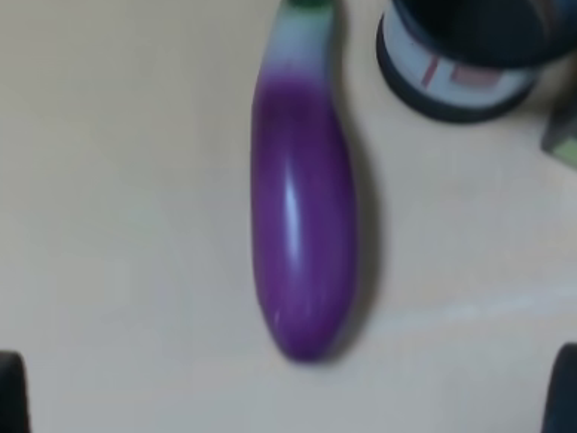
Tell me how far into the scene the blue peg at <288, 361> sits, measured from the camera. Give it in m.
not in frame
